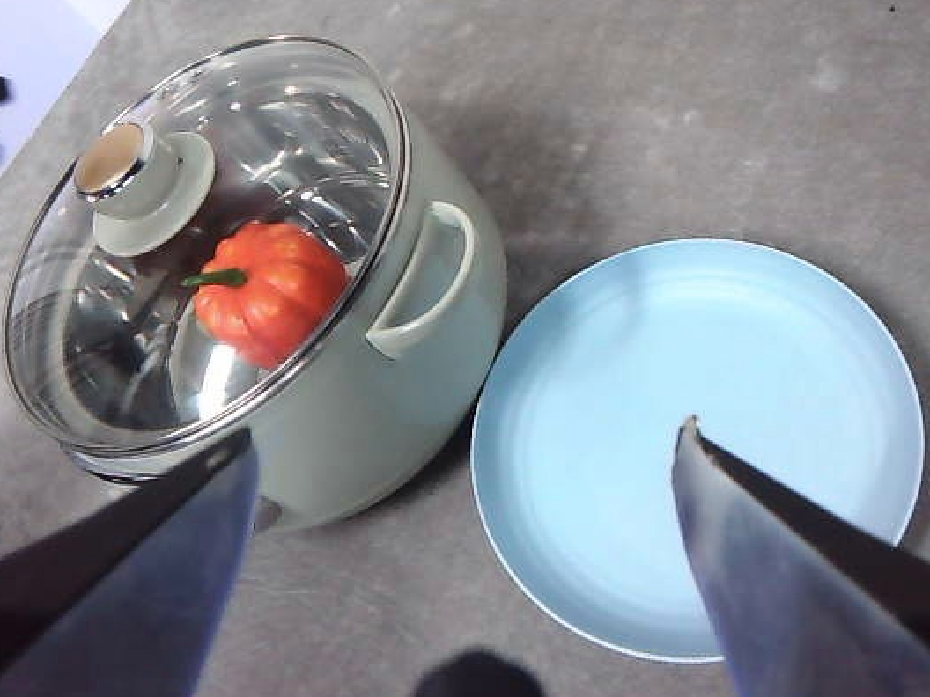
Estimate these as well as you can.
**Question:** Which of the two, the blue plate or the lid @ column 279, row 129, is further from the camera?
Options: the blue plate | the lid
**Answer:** the lid

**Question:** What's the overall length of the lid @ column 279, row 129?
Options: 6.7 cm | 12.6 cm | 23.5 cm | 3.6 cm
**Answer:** 23.5 cm

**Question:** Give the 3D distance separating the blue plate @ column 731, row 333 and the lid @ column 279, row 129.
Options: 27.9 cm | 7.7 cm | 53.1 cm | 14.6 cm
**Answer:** 27.9 cm

